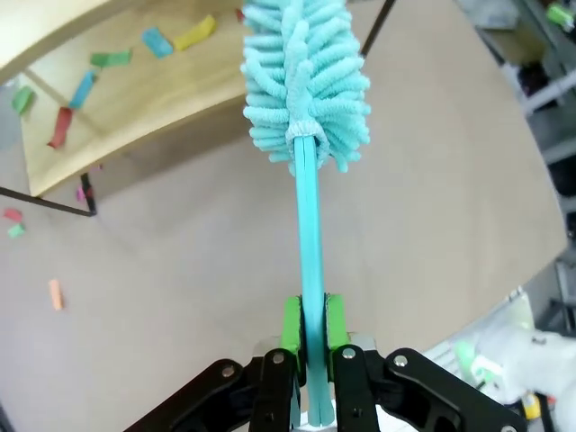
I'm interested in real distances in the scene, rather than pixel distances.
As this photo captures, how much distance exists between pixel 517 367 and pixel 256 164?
0.610 m

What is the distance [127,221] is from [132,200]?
33 millimetres

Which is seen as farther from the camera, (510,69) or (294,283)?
(510,69)

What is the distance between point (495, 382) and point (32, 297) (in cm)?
90.9

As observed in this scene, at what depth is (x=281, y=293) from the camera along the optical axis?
0.453 metres

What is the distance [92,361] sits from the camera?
16.29 inches

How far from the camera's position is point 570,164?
136.9 cm

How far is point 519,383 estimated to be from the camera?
47.8 cm

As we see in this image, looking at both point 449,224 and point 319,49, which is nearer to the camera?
point 319,49

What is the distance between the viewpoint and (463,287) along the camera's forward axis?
480 millimetres

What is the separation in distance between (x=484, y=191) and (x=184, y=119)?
485 mm

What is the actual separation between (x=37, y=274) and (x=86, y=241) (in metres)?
0.120

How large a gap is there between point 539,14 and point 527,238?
2.539 meters

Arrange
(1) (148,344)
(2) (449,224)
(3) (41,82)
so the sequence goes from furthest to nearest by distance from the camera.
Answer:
(2) (449,224) > (1) (148,344) > (3) (41,82)

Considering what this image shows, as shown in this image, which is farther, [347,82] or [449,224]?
[449,224]

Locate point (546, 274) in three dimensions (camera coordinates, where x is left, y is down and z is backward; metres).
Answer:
(-1.451, 0.304, -1.453)

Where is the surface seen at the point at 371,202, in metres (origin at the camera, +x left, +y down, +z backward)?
(-0.117, -0.030, -0.479)

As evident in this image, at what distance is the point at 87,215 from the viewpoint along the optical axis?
41.9cm

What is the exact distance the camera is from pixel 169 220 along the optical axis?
0.449 meters

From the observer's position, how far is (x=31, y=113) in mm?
286

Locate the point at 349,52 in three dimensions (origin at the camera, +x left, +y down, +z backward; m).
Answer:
(-0.026, -0.077, -0.133)

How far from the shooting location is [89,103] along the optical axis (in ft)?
0.966

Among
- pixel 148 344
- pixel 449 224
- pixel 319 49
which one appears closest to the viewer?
pixel 319 49
